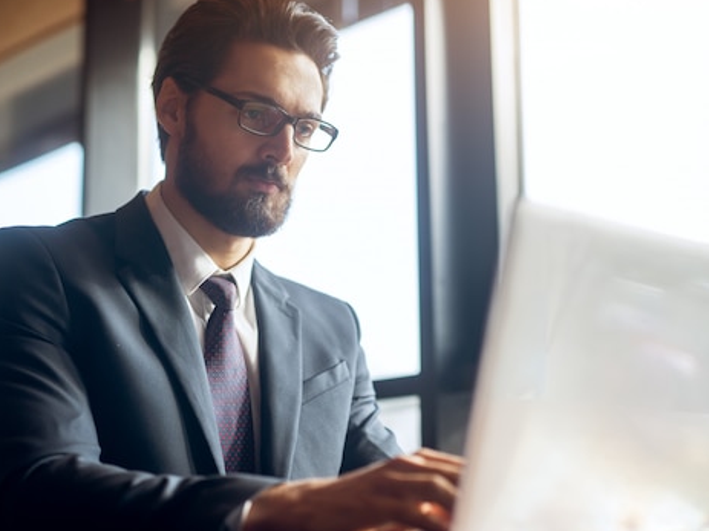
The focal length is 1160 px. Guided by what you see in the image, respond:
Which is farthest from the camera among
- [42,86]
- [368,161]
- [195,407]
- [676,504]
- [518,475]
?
[42,86]

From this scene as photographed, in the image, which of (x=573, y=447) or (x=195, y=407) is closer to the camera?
(x=573, y=447)

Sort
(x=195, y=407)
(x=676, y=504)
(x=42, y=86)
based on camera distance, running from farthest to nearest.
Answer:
(x=42, y=86) → (x=195, y=407) → (x=676, y=504)

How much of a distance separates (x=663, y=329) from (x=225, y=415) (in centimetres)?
79

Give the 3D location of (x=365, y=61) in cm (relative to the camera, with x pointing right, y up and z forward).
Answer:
(3, 54, 306)

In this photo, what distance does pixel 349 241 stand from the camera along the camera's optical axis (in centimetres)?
302

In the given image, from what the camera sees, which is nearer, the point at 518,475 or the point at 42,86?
the point at 518,475

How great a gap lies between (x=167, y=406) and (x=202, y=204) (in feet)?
1.17

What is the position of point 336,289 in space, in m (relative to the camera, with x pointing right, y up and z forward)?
(-0.05, -0.06, 3.06)

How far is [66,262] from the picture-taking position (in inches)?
58.4

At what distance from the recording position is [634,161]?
2455mm

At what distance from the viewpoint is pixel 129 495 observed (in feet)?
3.41

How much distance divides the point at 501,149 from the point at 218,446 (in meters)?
1.37

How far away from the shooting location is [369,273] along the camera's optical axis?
2963 millimetres

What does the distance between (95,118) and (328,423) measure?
2364 mm

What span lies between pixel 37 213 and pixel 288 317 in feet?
9.48

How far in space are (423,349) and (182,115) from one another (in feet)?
3.34

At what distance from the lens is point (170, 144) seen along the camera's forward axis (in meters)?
1.81

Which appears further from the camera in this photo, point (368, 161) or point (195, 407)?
point (368, 161)

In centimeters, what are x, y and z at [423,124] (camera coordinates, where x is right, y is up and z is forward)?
(16, 33, 270)

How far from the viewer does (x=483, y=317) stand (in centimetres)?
264

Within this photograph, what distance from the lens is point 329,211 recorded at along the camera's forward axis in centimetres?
308

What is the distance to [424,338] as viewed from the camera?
2615 millimetres
